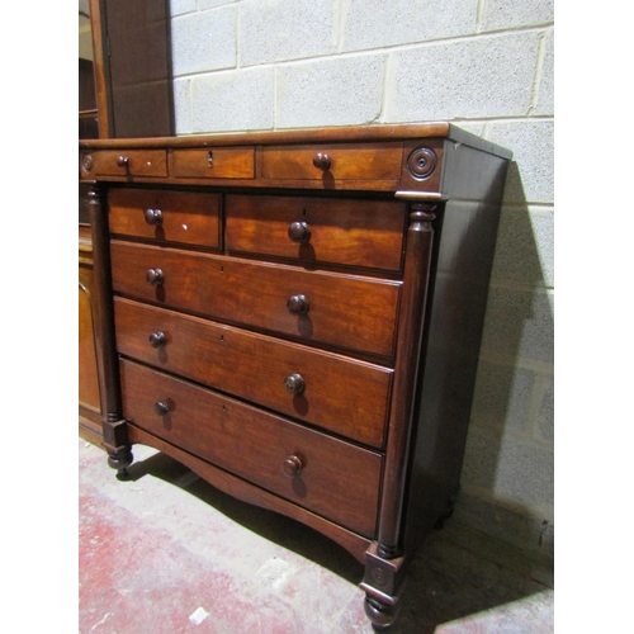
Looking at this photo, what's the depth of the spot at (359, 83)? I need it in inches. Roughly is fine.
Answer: approximately 75 inches
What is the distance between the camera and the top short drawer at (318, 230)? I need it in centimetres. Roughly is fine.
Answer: approximately 140 centimetres
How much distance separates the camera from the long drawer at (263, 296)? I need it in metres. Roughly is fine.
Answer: approximately 1.52 metres
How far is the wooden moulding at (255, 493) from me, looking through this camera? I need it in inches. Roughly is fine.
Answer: approximately 65 inches
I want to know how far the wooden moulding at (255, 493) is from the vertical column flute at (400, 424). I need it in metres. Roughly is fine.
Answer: approximately 0.54 metres
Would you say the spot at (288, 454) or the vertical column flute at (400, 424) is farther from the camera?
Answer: the spot at (288, 454)
